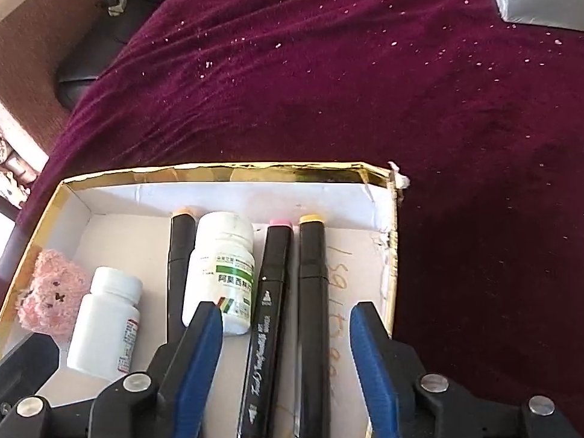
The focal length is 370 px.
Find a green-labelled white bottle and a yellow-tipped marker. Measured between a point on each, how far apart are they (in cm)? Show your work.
Green-labelled white bottle: pixel (224, 273), depth: about 16.8 cm
Yellow-tipped marker: pixel (312, 366), depth: about 15.0 cm
Gap across the image: about 5.5 cm
Depth gap = 16.8 - 15.0 = 1.8 cm
Distance = sqrt(gap across the image^2 + depth gap^2) = sqrt(5.5^2 + 1.8^2) = 5.8 cm
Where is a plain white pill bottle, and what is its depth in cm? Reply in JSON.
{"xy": [103, 324], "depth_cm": 17.3}
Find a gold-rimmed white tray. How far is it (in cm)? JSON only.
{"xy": [73, 200], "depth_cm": 24.4}
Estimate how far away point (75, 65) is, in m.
1.034
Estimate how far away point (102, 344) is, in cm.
16.8
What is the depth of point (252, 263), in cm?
18.1
